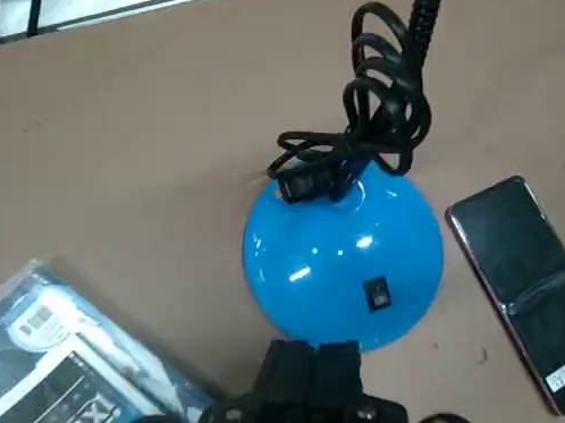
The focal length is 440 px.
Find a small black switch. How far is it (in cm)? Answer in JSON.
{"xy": [377, 293], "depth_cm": 27.0}
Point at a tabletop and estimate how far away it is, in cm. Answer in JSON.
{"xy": [145, 121], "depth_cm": 30.4}
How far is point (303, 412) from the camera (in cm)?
10.6
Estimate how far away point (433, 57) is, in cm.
36.7
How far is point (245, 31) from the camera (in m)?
0.337
